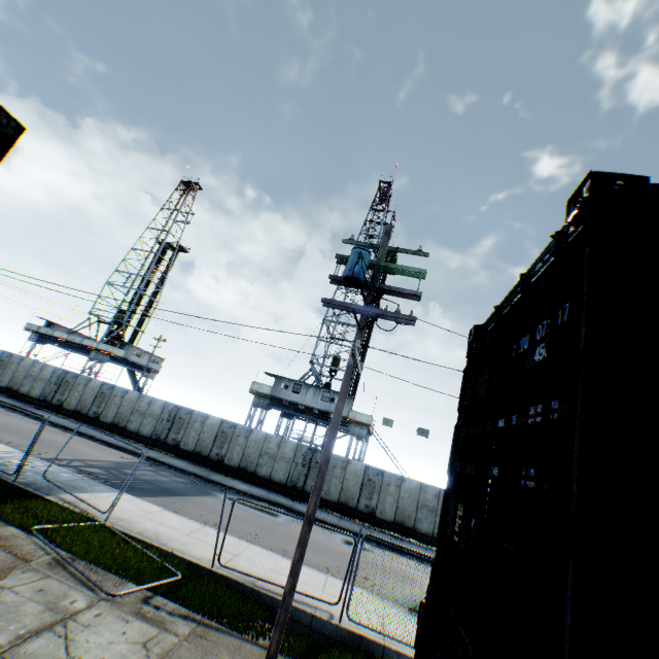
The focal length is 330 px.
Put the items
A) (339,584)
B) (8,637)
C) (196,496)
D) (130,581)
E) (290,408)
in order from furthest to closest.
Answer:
(290,408)
(196,496)
(339,584)
(130,581)
(8,637)

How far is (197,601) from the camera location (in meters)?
7.70

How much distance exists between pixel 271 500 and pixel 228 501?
310cm

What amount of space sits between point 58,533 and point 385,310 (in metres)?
10.3

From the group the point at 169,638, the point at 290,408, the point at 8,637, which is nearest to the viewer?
the point at 8,637

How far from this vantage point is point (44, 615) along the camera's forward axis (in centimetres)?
582

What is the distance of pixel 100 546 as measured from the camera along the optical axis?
870 cm

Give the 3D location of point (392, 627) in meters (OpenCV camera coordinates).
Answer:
(1.74, 8.21, 9.08)

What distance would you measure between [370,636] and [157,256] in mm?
49403

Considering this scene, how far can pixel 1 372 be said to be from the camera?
28609 millimetres

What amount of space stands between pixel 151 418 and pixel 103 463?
839 cm

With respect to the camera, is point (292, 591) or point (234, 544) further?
point (234, 544)

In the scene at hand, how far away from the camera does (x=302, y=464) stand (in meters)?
22.7

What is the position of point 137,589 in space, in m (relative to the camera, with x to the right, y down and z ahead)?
(-4.22, 5.72, 7.25)

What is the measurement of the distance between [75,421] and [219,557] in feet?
76.2

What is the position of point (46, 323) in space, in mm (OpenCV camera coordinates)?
(-36725, -736, 42812)

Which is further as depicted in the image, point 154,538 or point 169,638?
point 154,538

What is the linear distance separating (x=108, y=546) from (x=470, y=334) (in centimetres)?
1072

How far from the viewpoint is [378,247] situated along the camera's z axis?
880 cm

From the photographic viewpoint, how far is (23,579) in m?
6.55

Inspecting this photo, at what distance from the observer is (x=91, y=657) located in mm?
5258

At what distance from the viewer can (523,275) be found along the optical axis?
2.67 m
